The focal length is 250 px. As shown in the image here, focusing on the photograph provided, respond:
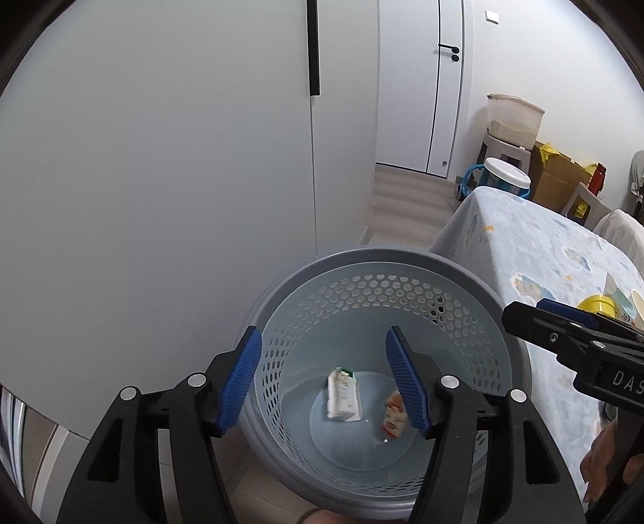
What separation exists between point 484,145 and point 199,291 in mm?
1633

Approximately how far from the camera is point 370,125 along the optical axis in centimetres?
68.3

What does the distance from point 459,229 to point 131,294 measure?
0.599 meters

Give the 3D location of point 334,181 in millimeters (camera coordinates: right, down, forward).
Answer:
(26, -214, 535)

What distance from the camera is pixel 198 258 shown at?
0.773ft

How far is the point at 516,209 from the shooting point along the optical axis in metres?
0.404

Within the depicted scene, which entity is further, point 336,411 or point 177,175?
point 336,411

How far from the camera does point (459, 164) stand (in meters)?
1.458

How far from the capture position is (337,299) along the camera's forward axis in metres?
0.304

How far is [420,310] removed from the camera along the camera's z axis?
0.987 ft

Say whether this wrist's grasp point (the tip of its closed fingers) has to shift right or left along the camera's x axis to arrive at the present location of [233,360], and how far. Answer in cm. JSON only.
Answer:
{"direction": "left", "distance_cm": 3.5}

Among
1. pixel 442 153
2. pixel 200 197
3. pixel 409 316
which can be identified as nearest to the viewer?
pixel 200 197

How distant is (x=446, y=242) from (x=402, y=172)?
132.3 cm

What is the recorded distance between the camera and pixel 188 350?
0.248 m

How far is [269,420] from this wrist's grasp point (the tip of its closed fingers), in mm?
100

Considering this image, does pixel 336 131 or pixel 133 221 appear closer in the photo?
pixel 133 221

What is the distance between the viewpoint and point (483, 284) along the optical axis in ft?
0.733

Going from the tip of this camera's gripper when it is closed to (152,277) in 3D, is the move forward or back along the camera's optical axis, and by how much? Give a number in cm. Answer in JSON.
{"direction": "forward", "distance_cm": 5.4}

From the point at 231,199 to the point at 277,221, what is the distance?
111 millimetres

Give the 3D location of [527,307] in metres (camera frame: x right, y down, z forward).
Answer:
(0.110, 0.017, 0.099)

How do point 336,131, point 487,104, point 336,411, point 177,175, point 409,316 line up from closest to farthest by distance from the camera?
point 177,175 → point 409,316 → point 336,411 → point 336,131 → point 487,104

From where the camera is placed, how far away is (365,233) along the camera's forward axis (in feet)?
3.381

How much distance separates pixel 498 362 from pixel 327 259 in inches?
8.37

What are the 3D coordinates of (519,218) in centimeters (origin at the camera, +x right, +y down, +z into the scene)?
(39.5, -11.4, 37.5)

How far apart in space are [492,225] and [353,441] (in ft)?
1.399

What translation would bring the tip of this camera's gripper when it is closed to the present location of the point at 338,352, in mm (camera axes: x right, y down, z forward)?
(23, 84, 242)

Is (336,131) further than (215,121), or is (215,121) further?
(336,131)
